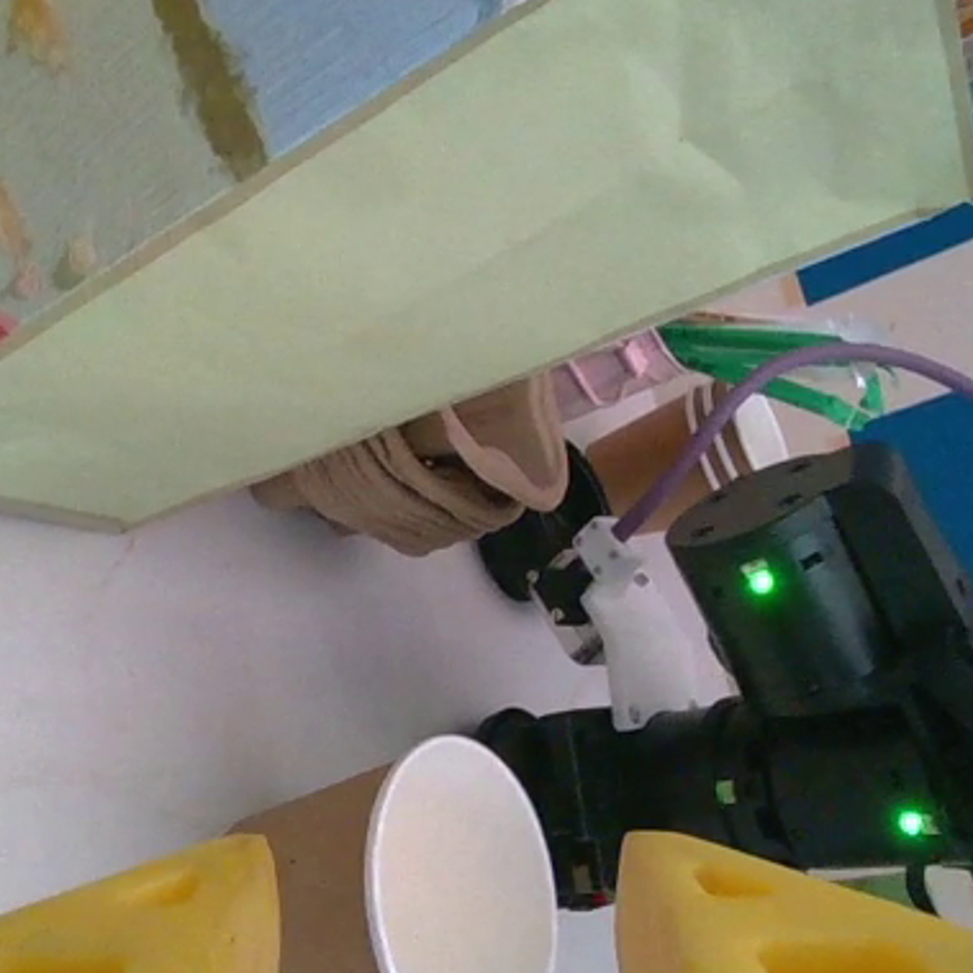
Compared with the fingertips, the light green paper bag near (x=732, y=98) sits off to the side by 57 millimeters to the right.
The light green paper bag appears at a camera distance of 199 millimeters.
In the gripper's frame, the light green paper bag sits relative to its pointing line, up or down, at 59 millimeters up.
